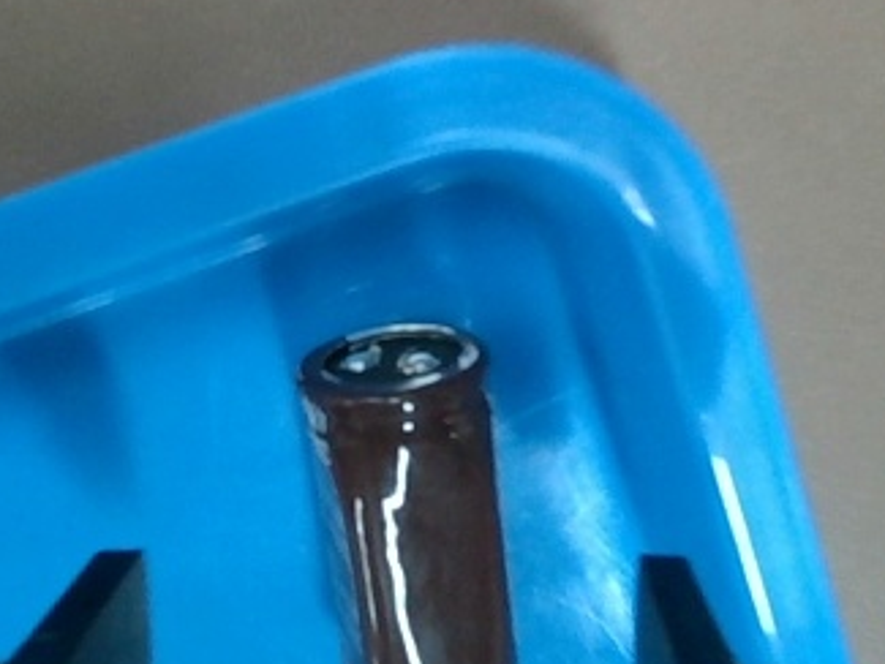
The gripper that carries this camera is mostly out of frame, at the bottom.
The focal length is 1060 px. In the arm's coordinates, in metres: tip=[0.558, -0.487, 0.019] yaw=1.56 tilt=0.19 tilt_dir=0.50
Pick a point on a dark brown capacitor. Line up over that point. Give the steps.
Dark brown capacitor: at (407, 556)
Where the gripper would land: (388, 636)
Error right in the image ~ 0.003 m
Error up in the image ~ 0.015 m
Image right, in the arm's axes = (cos(yaw), sin(yaw)) = (cos(1.56), sin(1.56)) = (0.011, 1.000)
Image up, in the arm's axes = (-sin(yaw), cos(yaw)) = (-1.000, 0.011)
Move = error right * image right + error up * image up = 0.003 * (0.011, 1.000) + 0.015 * (-1.000, 0.011) = (-0.015, 0.003) m
New position = tip + move = (0.558, -0.487) + (-0.015, 0.003) = (0.543, -0.484) m
Length of the move = sqrt((-0.015)**2 + 0.003**2) = 0.015 m
Lined up already (within 0.02 m)? 0.015 < 0.02, so yes
